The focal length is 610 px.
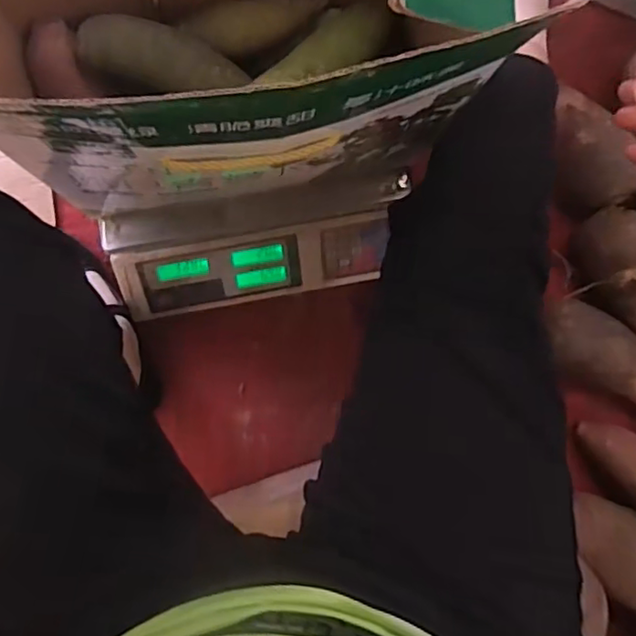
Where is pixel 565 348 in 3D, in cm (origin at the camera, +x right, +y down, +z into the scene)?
(25.6, 2.5, 68.0)

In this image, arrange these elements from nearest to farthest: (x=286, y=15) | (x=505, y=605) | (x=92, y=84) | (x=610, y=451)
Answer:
1. (x=505, y=605)
2. (x=92, y=84)
3. (x=286, y=15)
4. (x=610, y=451)

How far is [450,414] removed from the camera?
0.442m

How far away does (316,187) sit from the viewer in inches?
24.73

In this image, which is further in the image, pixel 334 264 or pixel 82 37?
pixel 334 264

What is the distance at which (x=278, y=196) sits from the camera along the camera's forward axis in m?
0.627

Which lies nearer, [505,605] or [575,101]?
[505,605]

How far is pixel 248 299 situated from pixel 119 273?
0.503 ft

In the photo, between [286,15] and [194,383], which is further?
[194,383]

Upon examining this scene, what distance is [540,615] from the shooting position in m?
0.408

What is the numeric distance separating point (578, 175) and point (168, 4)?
1.587ft

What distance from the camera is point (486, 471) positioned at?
427 mm

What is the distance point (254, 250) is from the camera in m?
0.671

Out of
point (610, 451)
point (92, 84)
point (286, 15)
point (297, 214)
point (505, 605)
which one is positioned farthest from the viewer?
point (610, 451)

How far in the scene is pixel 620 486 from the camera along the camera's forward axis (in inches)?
28.69

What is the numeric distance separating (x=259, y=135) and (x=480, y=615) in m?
0.311

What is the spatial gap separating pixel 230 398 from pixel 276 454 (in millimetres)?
84

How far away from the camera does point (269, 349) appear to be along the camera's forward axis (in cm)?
74.5

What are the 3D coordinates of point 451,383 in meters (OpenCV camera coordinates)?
(0.090, 0.042, 0.447)

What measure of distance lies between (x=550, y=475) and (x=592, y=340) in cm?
30.2

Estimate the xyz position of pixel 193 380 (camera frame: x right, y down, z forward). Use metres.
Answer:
(-0.155, 0.071, 0.748)

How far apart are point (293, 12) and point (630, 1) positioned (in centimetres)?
47.7

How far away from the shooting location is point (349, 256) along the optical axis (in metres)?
0.696
